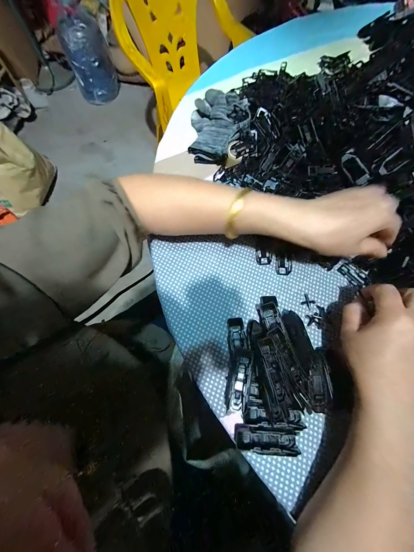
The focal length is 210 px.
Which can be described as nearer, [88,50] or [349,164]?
[349,164]

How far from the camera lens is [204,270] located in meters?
0.298

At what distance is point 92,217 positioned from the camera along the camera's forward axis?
0.209 meters

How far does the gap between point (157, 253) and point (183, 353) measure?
14.5 cm

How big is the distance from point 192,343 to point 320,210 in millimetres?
206

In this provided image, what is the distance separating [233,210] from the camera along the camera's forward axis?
0.740ft

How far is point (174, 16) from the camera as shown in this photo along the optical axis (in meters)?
0.972

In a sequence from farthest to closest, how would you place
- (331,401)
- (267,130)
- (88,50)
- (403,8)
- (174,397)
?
(88,50) → (403,8) → (174,397) → (267,130) → (331,401)

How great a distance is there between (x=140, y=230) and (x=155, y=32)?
4.415 ft

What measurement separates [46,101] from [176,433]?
8.578 ft

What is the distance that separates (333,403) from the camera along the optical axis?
0.765 feet

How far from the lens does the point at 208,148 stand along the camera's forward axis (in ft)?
1.146

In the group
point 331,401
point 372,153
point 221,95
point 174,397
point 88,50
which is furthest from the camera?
point 88,50

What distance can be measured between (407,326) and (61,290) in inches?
12.42

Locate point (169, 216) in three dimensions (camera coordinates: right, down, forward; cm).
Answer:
(-4.4, -7.0, 24.8)

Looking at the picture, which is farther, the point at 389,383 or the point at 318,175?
the point at 318,175

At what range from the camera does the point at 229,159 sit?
34.0cm

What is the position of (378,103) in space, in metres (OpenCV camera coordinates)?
(0.232, -0.234, 0.286)

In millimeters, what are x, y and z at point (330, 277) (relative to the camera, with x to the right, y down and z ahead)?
(172, 3, 295)

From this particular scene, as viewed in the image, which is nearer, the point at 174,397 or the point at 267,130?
the point at 267,130

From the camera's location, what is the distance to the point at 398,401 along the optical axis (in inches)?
7.21

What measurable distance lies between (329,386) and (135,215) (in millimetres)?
290

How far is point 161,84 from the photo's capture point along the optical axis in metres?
0.845
